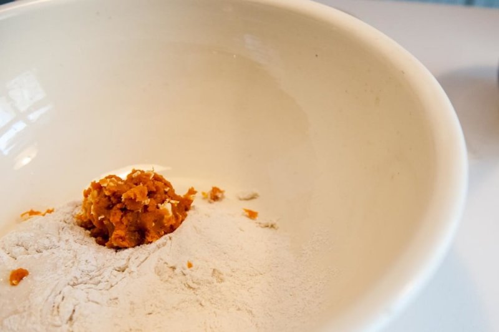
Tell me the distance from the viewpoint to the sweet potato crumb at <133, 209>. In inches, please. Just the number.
16.1
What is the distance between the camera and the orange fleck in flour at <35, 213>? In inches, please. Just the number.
17.3
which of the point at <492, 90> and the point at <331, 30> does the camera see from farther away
point at <492, 90>
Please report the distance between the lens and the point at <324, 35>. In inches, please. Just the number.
16.7
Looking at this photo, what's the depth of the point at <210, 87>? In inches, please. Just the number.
19.1
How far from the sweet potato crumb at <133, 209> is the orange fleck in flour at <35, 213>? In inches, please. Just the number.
2.9
